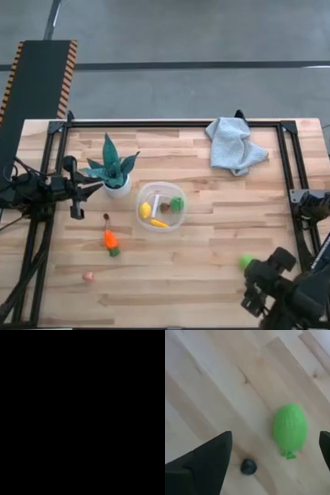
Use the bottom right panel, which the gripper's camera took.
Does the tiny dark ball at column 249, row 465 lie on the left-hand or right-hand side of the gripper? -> Left, as far as I can tell.
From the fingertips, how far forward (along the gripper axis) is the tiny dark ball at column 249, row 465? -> Roughly 8.1cm ahead of the tips.
